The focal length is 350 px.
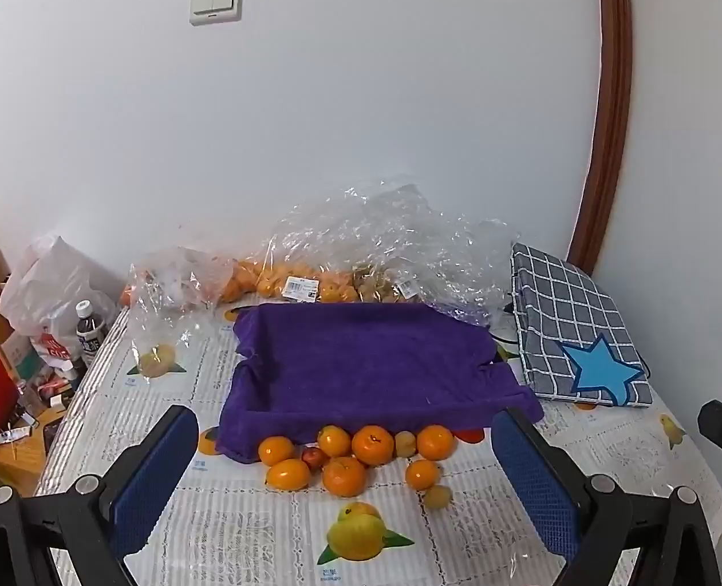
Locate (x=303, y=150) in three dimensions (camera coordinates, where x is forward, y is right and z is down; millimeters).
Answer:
(577, -98, -250)

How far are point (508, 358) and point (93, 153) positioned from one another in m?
0.826

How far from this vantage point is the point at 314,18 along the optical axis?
457mm

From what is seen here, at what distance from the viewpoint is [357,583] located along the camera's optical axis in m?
0.222

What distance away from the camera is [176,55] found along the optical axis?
443mm

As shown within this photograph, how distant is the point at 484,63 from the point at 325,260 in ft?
1.588

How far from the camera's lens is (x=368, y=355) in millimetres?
480

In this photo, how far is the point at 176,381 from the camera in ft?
1.318

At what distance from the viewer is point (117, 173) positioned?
0.524m

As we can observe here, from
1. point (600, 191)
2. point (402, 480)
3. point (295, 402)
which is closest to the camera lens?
point (402, 480)

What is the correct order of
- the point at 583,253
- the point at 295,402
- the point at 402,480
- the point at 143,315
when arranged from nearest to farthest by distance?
the point at 402,480 < the point at 295,402 < the point at 143,315 < the point at 583,253

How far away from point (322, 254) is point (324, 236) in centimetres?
3.2

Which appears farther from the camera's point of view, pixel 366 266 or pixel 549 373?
pixel 366 266

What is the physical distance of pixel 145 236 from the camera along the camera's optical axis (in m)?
0.598

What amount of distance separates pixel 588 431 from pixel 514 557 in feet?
0.703

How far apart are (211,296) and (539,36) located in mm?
792

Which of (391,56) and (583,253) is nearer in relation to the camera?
(391,56)

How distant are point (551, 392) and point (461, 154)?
1.482 feet

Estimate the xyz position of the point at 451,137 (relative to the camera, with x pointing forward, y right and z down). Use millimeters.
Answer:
(600, 171, -292)

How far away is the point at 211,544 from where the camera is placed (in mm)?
234

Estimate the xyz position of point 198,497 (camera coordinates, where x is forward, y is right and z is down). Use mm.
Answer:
(275, -157, 199)

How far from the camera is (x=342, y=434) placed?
33.8 cm
